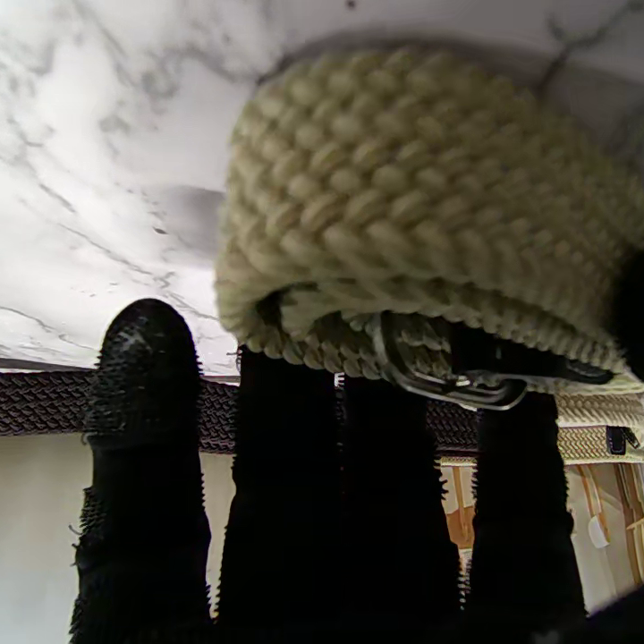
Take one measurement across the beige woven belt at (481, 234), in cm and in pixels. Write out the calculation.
Actual size ≈ 6.1 cm
Edge pixels: (228, 173), (621, 269)
Size in pixels = √((621 − 228)² + (269 − 173)²) = 405 px
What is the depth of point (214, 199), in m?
0.101
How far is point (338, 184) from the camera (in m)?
0.062
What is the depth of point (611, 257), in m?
0.074
